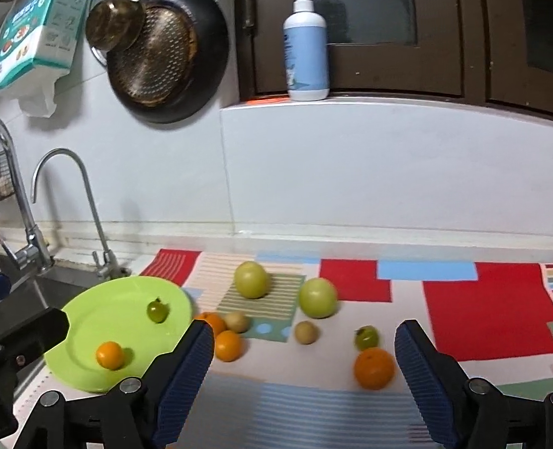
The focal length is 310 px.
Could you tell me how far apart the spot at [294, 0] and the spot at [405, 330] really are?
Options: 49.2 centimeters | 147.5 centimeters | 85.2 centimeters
49.2 centimeters

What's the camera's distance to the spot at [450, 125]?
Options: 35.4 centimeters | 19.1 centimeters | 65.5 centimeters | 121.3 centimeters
35.4 centimeters

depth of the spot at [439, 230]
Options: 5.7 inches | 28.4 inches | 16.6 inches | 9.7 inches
16.6 inches

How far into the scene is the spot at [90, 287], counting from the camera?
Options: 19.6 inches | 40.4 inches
19.6 inches

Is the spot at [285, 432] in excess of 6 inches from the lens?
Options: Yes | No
Yes

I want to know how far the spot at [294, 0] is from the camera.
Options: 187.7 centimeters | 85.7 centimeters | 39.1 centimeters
39.1 centimeters

